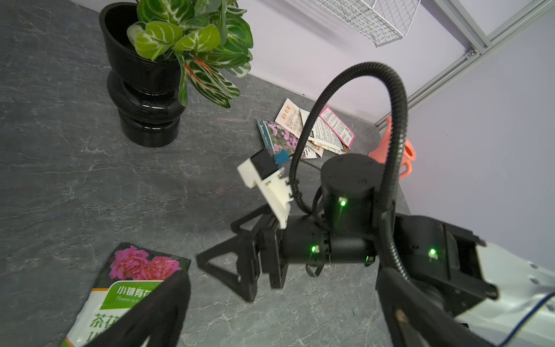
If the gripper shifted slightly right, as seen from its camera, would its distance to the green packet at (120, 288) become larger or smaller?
larger
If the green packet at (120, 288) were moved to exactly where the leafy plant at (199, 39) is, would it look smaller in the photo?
no
